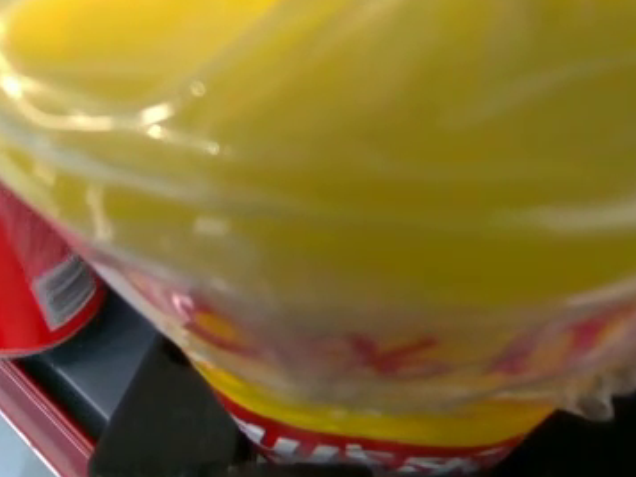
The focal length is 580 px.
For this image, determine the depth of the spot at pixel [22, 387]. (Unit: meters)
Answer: 0.256 meters
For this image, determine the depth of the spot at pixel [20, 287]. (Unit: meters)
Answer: 0.206 meters
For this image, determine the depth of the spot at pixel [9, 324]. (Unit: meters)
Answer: 0.216 meters
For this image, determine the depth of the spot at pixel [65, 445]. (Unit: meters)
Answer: 0.246 meters
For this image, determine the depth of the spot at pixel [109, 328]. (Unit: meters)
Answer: 0.264 meters
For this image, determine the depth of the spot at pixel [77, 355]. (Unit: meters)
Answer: 0.258 meters
